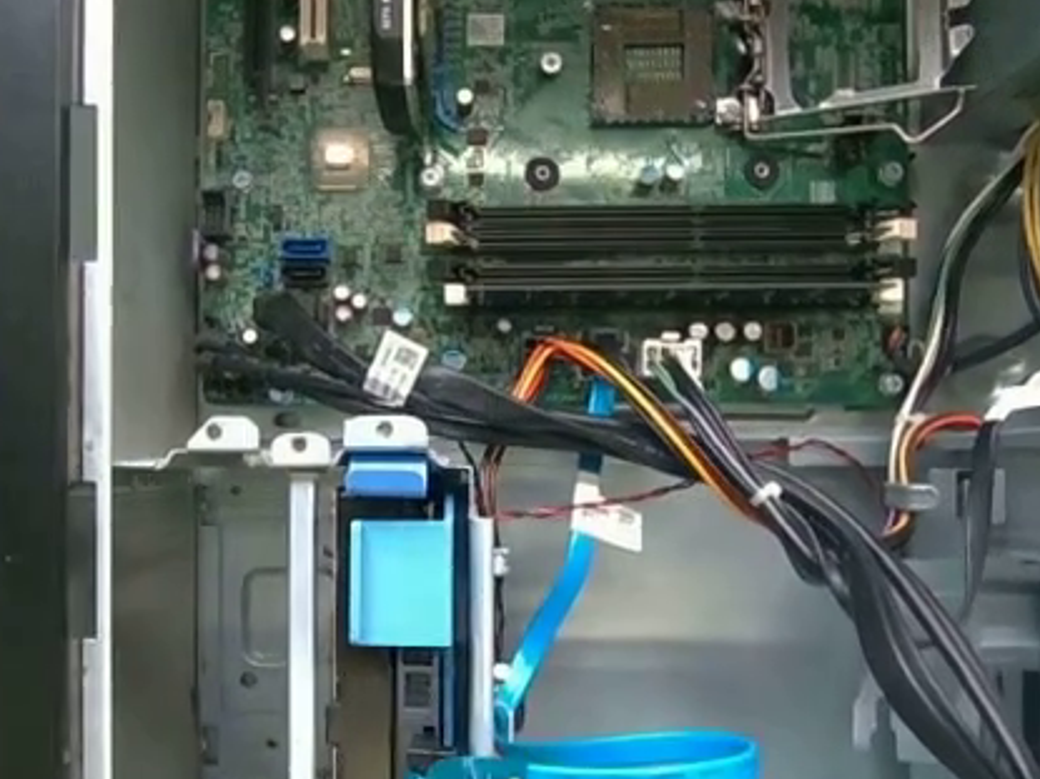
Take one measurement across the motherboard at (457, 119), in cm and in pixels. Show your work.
True span ≈ 23.7 cm
Edge pixels: (205, 113), (896, 131)
Apparent span = √((896 − 205)² + (131 − 113)²) = 691 px
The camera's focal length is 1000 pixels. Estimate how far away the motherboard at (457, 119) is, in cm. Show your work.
Distance from the camera = focal length × true span / apparent span = 1000 × 23.7 / 691 = 34.3 cm
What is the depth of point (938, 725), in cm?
23.2
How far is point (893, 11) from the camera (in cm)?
33.3
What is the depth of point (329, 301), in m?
0.346
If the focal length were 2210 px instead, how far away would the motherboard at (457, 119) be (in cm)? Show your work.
Distance from the camera = focal length × true span / apparent span = 2210 × 23.7 / 691 = 75.8 cm
